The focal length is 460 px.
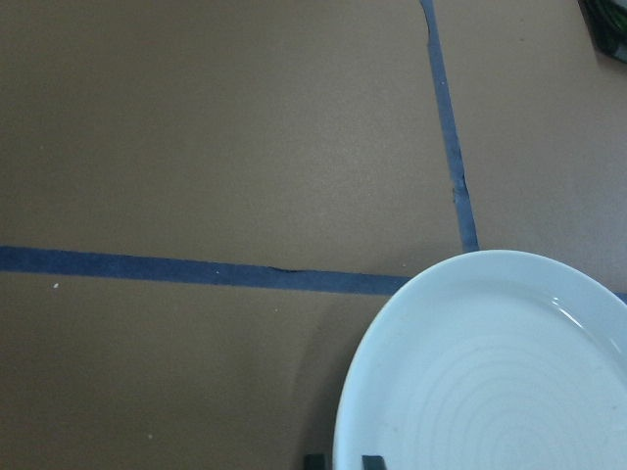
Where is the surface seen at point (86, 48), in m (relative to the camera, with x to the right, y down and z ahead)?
(-0.105, -0.087, 0.210)

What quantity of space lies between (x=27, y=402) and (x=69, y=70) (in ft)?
0.46

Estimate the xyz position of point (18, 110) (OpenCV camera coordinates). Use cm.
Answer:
(-12.4, -5.3, 18.9)

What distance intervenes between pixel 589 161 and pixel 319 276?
0.20 meters

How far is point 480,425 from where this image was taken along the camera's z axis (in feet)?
0.63

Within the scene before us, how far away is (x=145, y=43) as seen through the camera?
22.0cm

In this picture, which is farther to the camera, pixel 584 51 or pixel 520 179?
pixel 584 51

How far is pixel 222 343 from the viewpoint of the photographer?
7.02 inches

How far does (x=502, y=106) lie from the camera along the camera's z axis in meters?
0.28

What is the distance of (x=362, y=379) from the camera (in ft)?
0.59

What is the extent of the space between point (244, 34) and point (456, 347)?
19.0 cm

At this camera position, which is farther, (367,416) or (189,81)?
(189,81)

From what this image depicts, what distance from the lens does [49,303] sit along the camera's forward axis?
0.17 metres

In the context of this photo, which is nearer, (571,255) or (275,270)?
(275,270)

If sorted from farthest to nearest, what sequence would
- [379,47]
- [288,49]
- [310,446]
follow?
[379,47], [288,49], [310,446]

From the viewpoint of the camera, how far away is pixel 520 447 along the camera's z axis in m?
0.20

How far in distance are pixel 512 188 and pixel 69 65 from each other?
0.766 feet

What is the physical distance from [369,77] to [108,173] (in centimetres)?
14.9

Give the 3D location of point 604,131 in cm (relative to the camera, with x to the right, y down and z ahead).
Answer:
(19.2, -7.0, 30.0)

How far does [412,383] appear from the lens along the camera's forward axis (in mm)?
191

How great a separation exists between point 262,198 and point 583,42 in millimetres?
283

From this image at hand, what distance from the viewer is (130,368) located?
165 mm

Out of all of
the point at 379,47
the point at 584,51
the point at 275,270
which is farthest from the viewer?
the point at 584,51
